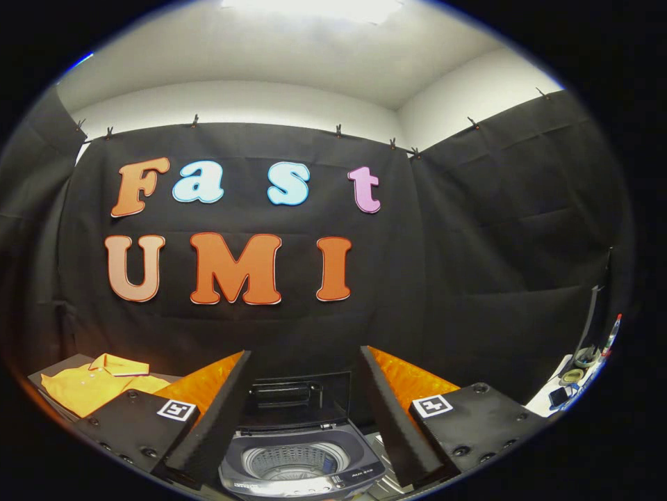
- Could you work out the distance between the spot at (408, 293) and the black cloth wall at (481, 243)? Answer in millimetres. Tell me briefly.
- Roughly 527 mm.
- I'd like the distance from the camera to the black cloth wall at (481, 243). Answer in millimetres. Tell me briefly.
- About 1016 mm.
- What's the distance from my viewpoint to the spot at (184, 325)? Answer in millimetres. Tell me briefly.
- Close to 709 mm.
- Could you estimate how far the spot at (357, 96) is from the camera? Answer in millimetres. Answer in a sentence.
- I'd estimate 1887 mm.
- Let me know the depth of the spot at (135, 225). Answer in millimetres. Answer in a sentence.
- Its depth is about 664 mm.
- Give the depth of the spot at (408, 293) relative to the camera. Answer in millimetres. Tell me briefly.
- About 1185 mm.
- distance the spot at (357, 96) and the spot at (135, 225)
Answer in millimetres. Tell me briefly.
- Roughly 2484 mm.
